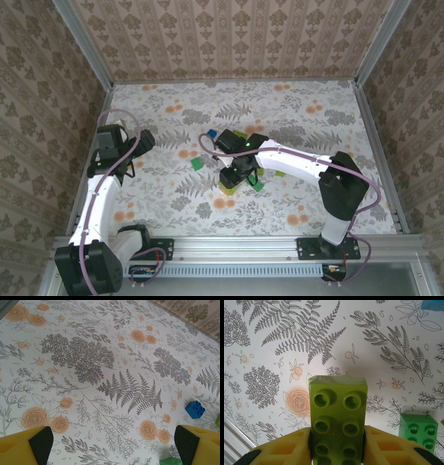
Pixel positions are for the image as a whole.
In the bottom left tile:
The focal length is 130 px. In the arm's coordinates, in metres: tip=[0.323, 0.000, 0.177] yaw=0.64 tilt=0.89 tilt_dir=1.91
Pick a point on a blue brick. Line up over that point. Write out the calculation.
Blue brick: pixel (195, 409)
Going straight down, the gripper lands at: (82, 434)
Error right in the image ≈ 0.257 m
Error up in the image ≈ 0.054 m
Image right, in the arm's axes = (cos(yaw), sin(yaw)) = (cos(0.64), sin(0.64)) = (0.802, 0.597)
Image up, in the arm's axes = (-sin(yaw), cos(yaw)) = (-0.597, 0.802)
Move = error right × image right + error up × image up = 0.257 × (0.802, 0.597) + 0.054 × (-0.597, 0.802) = (0.174, 0.197) m
Target = tip + move = (0.323, 0.000) + (0.174, 0.197) = (0.497, 0.197) m
Distance to move = √(0.174² + 0.197²) = 0.263 m
Lined up before the move (within 0.02 m)? 0.263 ≥ 0.02, so no
